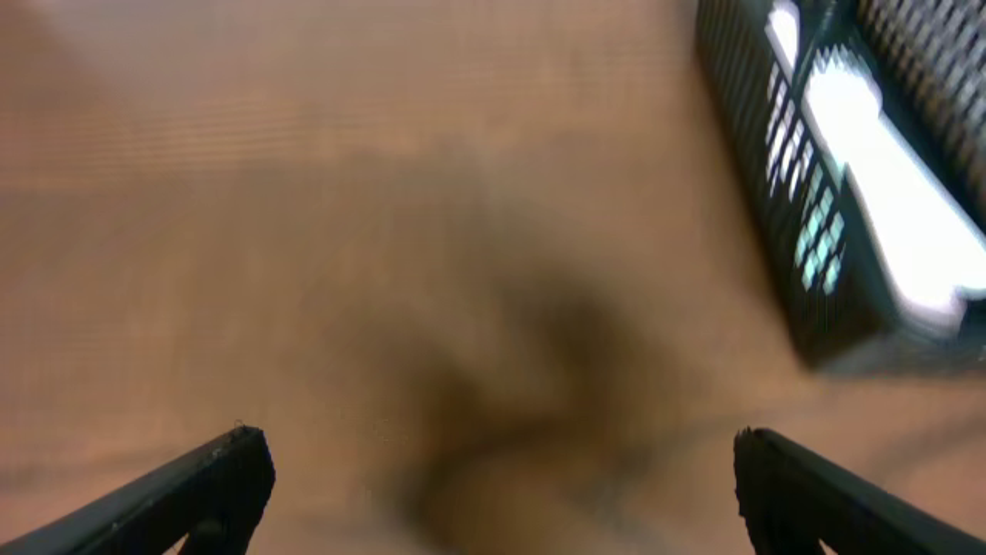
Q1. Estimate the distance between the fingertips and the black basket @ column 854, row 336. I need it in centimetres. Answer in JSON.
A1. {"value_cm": 18}

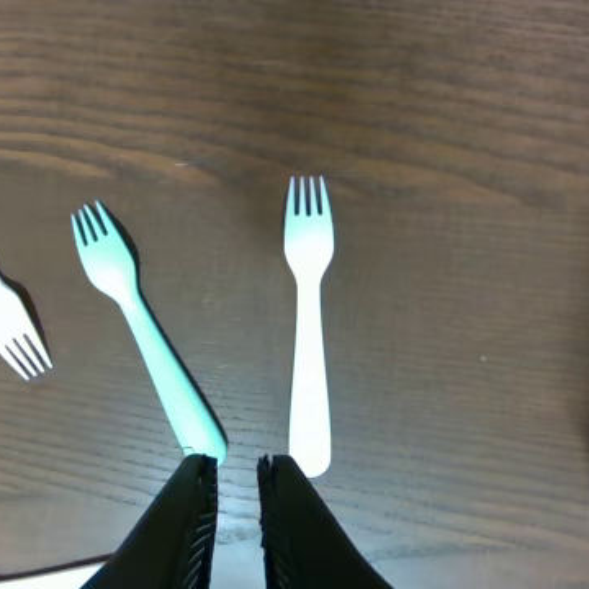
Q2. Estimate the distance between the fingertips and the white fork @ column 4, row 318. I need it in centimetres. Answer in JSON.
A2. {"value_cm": 23}

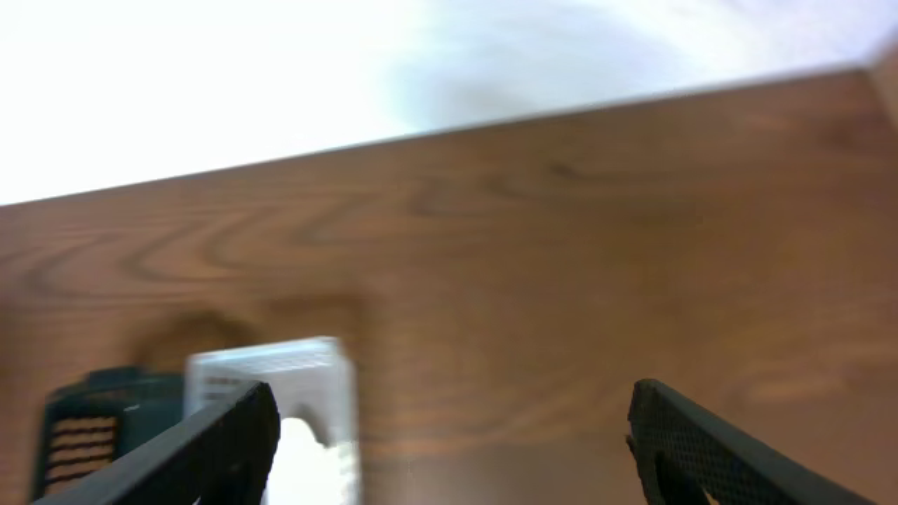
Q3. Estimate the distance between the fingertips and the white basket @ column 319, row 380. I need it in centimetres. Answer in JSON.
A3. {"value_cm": 40}

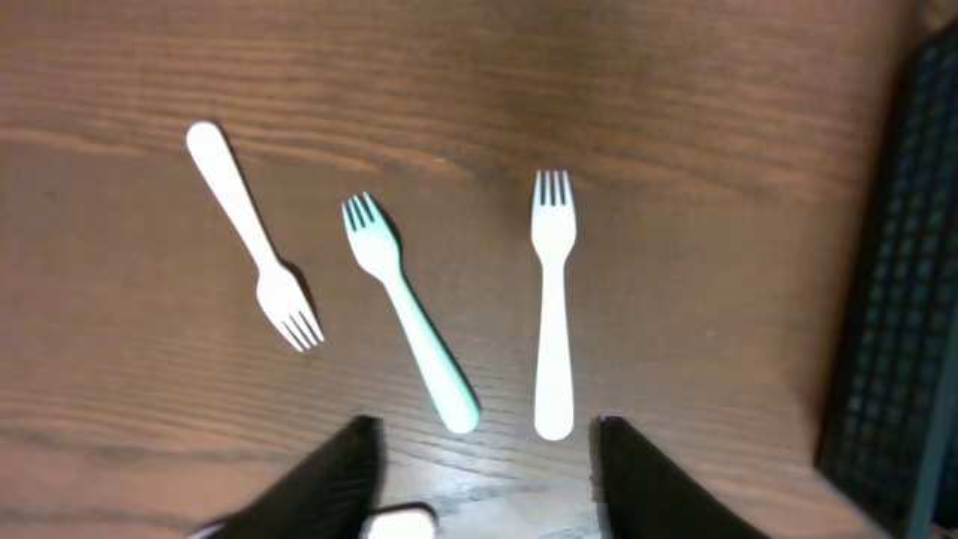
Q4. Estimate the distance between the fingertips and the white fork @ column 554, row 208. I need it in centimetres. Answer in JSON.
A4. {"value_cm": 21}

